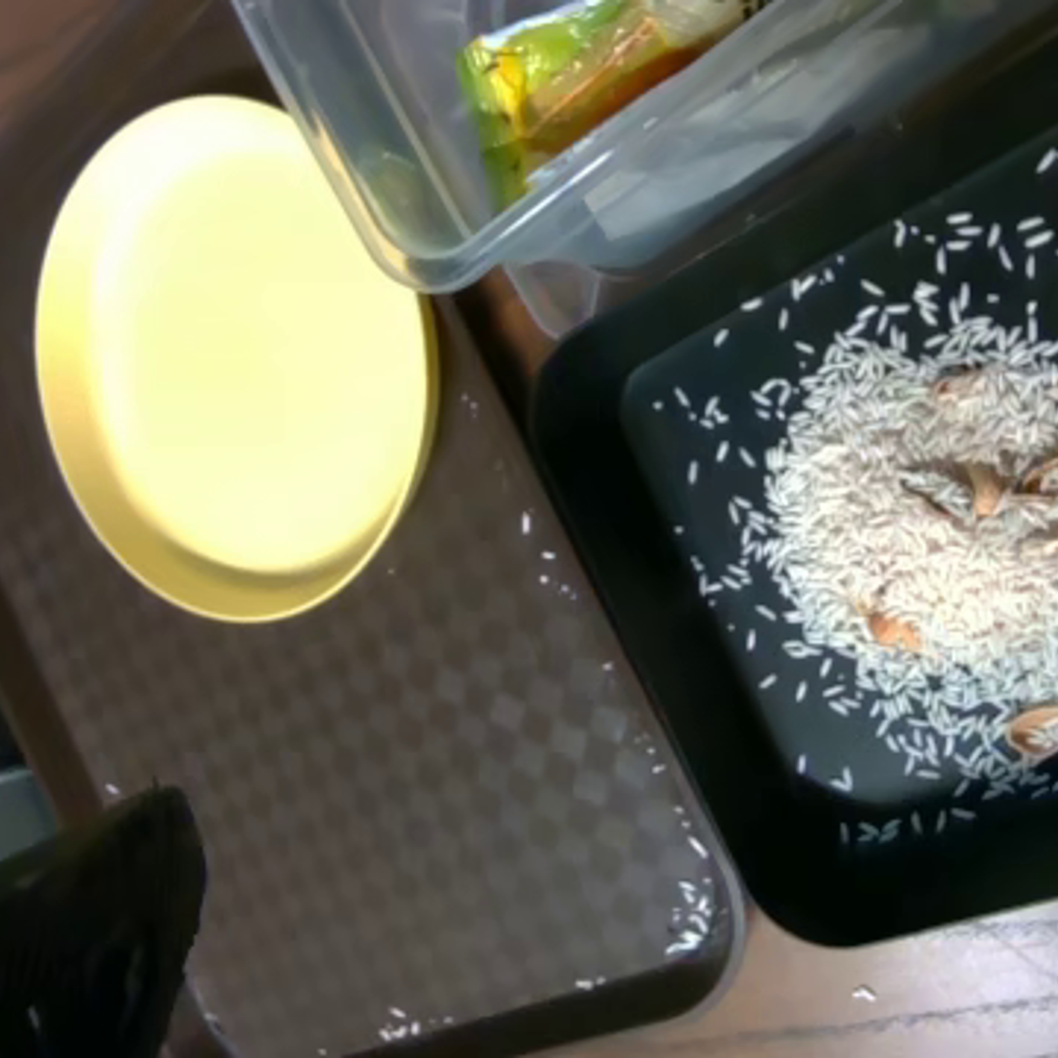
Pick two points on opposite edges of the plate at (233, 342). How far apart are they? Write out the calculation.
Actual size ≈ 18.3 cm
Edge pixels: (82, 171), (364, 566)
Apparent size = √((364 − 82)² + (566 − 171)²) = 485 px
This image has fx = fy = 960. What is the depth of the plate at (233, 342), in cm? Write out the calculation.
Depth = focal length × actual size / apparent size = 960 × 18.3 / 485 = 36.2 cm
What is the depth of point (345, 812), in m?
0.37
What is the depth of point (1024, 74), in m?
0.24
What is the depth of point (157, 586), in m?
0.37
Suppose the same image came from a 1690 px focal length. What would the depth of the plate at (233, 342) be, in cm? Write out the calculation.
Depth = focal length × actual size / apparent size = 1690 × 18.3 / 485 = 63.8 cm
